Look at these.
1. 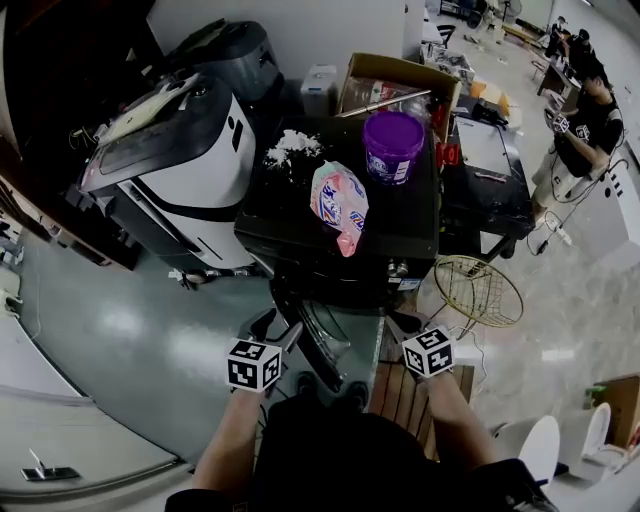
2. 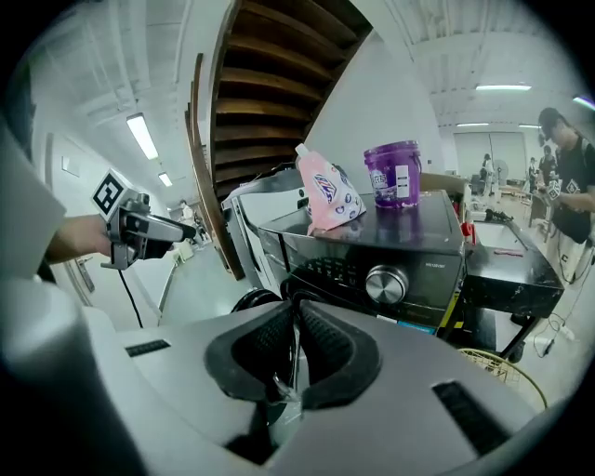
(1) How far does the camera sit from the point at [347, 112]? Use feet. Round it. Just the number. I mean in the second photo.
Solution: 4
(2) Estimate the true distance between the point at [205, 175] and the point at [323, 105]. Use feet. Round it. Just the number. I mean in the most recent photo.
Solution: 5
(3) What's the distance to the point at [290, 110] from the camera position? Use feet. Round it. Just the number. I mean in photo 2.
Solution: 4
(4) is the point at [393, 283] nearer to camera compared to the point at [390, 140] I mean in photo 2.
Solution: Yes.
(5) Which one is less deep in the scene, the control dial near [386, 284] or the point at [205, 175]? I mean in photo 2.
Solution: control dial near [386, 284]
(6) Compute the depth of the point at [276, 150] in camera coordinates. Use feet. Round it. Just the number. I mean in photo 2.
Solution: 6
